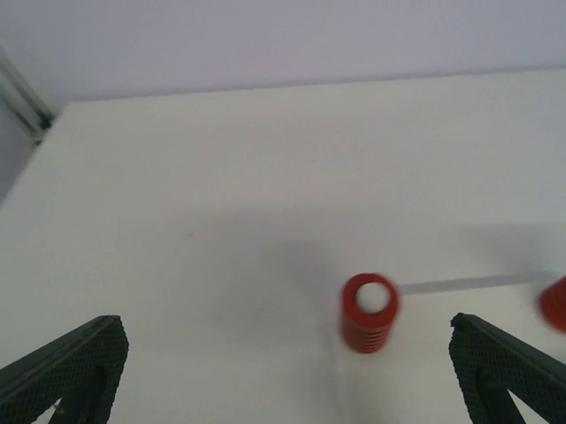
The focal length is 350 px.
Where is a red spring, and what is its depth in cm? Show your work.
Position in the image: (366, 330)
Edge pixels: (341, 313), (396, 313)
Span in the image = 396 − 341 = 55 px
Real span ≈ 2.6 cm
Distance from the camera = focal length × real span / span in the image = 350 × 2.6 / 55 = 16.5 cm
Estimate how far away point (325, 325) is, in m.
0.230
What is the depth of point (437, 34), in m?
0.328
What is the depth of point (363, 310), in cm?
17.0
